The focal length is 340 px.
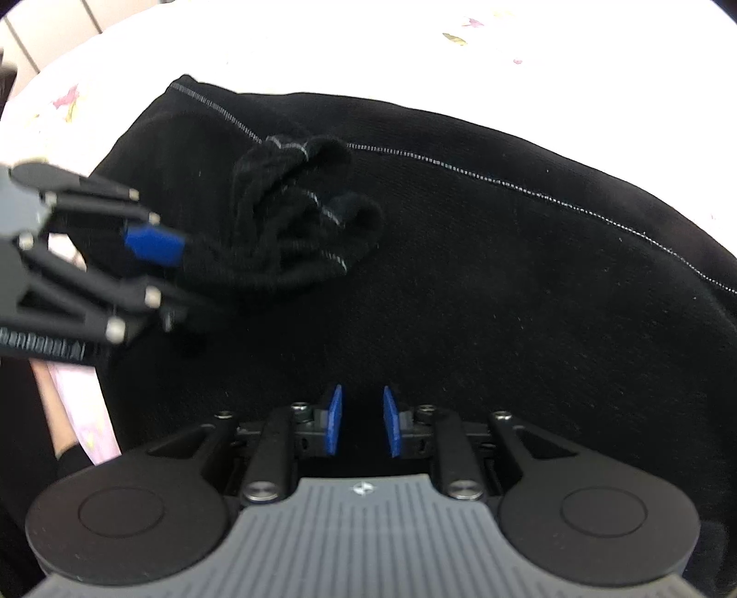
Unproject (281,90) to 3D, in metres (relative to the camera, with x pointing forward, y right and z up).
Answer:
(0.316, -0.089, 0.241)

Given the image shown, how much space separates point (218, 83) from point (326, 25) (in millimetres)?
177

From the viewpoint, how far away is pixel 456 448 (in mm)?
72

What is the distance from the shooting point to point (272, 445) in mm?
73

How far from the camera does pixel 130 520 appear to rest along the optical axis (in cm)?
4.1

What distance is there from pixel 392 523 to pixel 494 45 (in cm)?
46.8

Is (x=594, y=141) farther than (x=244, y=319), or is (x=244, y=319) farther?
(x=594, y=141)

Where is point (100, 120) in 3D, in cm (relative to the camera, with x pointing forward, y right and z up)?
(37.6, -43.0, 31.2)

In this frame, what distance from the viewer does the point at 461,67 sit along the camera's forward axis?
29.3 centimetres

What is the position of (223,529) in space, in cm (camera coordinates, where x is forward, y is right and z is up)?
(4.4, -2.2, -3.5)

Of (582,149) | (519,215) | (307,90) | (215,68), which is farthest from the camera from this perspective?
(215,68)

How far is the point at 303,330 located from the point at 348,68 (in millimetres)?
319

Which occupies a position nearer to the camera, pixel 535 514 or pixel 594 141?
pixel 535 514

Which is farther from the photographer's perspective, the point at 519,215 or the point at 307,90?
the point at 307,90

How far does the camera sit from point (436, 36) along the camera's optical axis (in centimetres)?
32.3

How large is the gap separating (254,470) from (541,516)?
2.17 inches

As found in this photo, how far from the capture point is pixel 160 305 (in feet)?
0.45

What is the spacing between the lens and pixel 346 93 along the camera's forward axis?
0.29m

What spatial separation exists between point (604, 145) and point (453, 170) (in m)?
0.21

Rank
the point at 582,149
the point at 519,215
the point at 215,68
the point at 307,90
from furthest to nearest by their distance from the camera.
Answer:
the point at 215,68
the point at 307,90
the point at 582,149
the point at 519,215

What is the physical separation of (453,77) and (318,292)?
0.29 meters

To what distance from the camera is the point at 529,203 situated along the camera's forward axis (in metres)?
0.15

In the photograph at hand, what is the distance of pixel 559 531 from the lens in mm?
42
